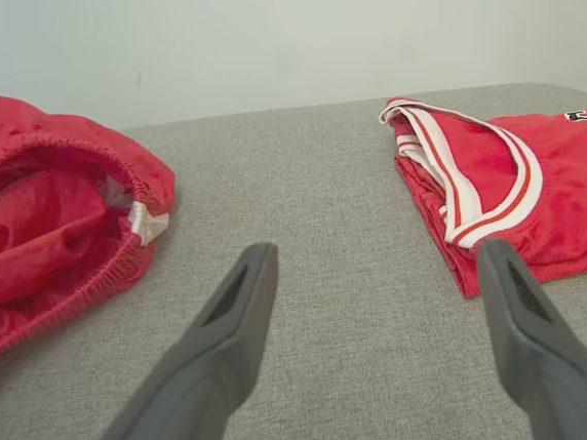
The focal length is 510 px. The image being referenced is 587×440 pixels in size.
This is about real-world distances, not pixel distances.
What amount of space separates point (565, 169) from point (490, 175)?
0.045 meters

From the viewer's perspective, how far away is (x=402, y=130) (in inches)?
13.81

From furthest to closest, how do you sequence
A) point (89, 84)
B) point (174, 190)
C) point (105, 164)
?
1. point (89, 84)
2. point (174, 190)
3. point (105, 164)

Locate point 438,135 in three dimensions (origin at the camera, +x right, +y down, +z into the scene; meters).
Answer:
(0.095, -0.057, 0.320)

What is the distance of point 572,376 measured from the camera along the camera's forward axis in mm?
69

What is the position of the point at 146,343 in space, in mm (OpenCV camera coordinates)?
(-70, 60, 257)

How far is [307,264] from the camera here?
28.3 cm

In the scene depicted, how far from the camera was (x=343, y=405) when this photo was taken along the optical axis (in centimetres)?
21.2

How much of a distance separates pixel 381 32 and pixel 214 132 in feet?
0.986

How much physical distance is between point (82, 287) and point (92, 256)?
28 mm

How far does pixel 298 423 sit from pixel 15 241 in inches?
6.39

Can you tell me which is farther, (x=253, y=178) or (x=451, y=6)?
(x=451, y=6)

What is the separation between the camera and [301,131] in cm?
44.1

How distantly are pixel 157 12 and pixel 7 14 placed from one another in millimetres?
166

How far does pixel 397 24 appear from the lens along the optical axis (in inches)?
25.13

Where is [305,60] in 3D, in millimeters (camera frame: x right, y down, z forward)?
(18, -208, 664)

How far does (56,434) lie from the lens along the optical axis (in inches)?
8.98

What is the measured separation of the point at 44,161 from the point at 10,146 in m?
0.022

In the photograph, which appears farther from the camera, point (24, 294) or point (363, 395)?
point (24, 294)

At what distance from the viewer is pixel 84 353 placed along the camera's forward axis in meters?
0.259

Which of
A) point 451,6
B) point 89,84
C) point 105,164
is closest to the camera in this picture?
point 105,164

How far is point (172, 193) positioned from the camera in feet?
1.135

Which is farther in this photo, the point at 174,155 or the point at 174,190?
the point at 174,155
